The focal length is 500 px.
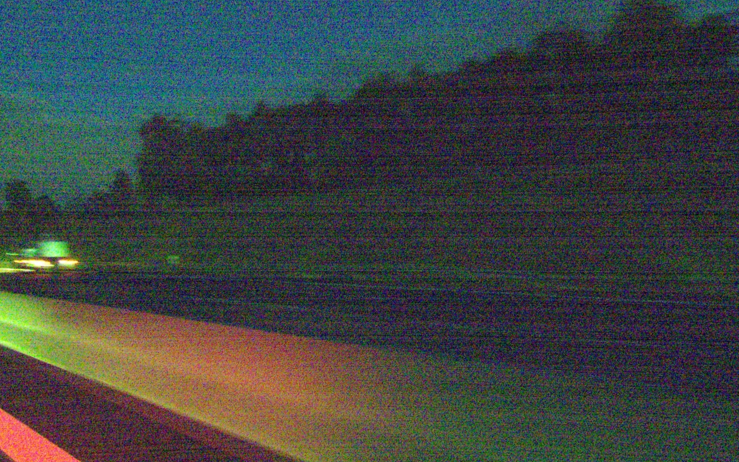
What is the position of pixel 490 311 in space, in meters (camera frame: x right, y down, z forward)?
(2.99, 1.95, 12.57)

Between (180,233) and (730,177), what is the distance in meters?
46.5

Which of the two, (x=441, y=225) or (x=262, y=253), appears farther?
(x=262, y=253)

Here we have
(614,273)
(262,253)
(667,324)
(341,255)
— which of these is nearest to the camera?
(667,324)

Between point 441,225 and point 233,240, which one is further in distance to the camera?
point 233,240

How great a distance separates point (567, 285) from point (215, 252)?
3097 cm

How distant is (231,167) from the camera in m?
76.0

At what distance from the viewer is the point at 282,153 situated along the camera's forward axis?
75446 mm

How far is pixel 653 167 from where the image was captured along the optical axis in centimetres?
2911

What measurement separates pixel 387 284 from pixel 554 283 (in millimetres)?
7305

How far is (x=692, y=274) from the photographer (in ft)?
63.5

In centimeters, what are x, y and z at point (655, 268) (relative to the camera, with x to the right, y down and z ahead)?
(1143, 146, 2072)

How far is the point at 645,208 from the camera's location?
25.0 metres

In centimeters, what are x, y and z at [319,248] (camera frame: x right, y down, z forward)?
(-357, 121, 3530)

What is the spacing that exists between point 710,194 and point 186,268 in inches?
1281

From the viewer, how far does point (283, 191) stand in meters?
60.3

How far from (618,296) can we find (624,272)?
18.1 ft

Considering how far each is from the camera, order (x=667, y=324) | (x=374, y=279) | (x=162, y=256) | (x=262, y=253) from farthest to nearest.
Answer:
(x=162, y=256) → (x=262, y=253) → (x=374, y=279) → (x=667, y=324)

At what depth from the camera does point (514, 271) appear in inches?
950

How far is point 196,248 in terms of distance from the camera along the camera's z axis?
46.1 m

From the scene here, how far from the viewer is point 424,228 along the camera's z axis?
3200 cm

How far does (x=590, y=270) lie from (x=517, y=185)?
39.1 ft

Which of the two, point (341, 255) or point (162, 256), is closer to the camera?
point (341, 255)
